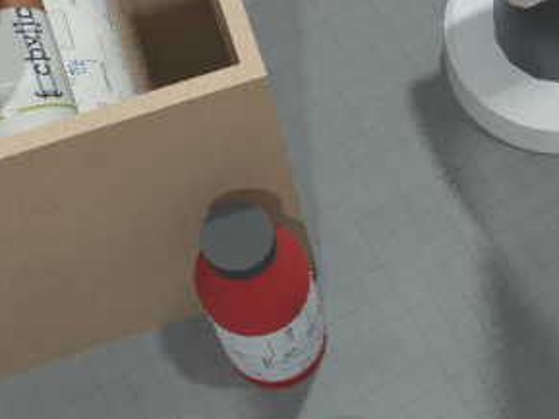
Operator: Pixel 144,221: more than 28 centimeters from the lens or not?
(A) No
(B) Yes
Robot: B
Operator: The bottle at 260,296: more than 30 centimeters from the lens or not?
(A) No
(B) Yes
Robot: B
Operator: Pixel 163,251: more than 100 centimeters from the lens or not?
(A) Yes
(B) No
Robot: B
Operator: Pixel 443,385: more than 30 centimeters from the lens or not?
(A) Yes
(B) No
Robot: A
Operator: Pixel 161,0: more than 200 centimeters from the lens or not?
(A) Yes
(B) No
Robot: B
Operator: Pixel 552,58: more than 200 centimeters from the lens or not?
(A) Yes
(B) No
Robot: B
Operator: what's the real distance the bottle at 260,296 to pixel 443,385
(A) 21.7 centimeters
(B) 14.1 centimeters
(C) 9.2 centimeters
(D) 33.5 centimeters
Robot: B
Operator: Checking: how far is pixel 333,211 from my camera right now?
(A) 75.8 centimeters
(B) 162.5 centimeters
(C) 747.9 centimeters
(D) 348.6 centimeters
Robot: A
